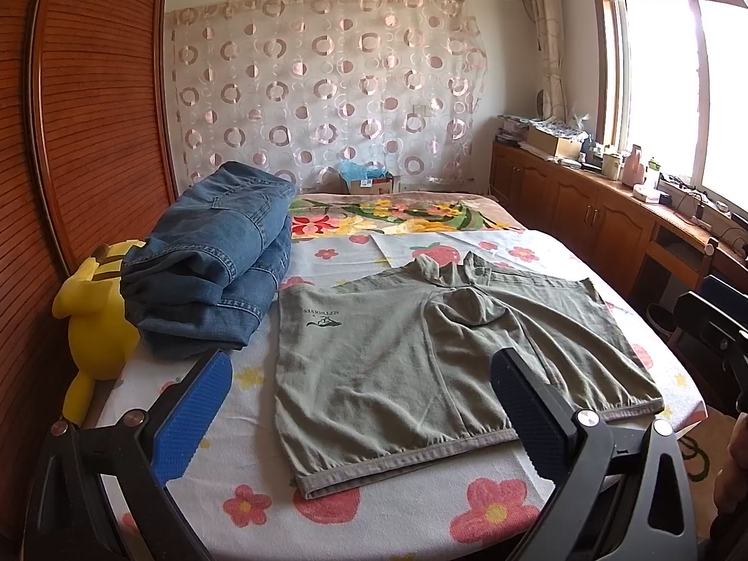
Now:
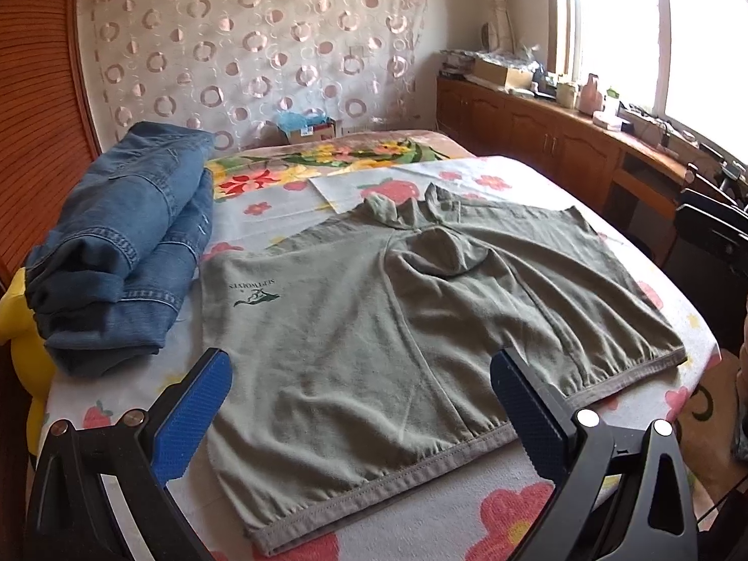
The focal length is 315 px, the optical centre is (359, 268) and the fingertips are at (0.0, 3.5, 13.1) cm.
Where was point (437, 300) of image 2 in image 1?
[459, 341]
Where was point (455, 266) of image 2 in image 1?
[477, 318]
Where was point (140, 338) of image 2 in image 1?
[230, 335]
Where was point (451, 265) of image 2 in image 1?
[475, 317]
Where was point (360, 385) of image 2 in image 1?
[394, 390]
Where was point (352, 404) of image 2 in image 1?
[388, 402]
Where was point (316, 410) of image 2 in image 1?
[361, 402]
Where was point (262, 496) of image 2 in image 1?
[313, 453]
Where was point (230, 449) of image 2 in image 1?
[293, 421]
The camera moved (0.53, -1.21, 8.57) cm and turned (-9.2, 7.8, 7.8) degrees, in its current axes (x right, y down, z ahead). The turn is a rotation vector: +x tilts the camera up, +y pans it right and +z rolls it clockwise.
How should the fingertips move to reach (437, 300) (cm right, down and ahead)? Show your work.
In image 1: (459, 341)
Lens distortion: too large to triangulate
Estimated depth ≈ 23.3 cm
Right of the camera ≈ 5.9 cm
Down from the camera ≈ 2.5 cm
From the fingertips = (right, down, depth) - fingertips = (5.9, 2.5, 23.3) - (0.0, 3.5, 13.1) = (5.9, -1.0, 10.2) cm
Between the fingers? no
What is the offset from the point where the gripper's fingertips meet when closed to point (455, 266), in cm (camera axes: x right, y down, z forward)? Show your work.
In image 1: (477, 318)
Lens distortion: too large to triangulate
Estimated depth ≈ 25.5 cm
Right of the camera ≈ 8.1 cm
Down from the camera ≈ -0.1 cm
From the fingertips = (right, down, depth) - fingertips = (8.1, -0.1, 25.5) - (0.0, 3.5, 13.1) = (8.1, -3.6, 12.4) cm
Between the fingers? no
